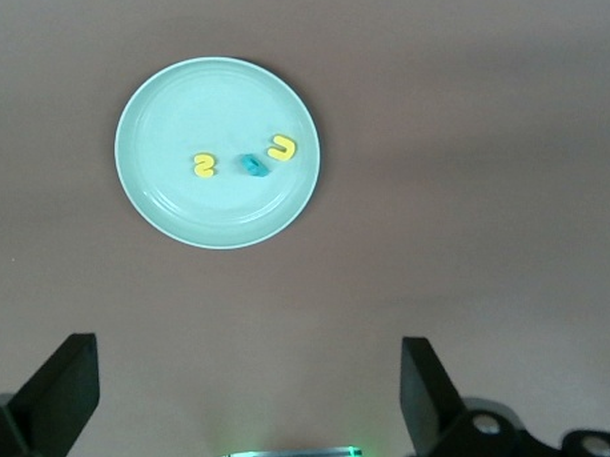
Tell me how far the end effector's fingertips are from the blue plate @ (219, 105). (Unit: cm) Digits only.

36.3

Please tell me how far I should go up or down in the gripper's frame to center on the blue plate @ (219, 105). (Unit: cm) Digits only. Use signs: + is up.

7.3

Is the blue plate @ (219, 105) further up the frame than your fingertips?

yes

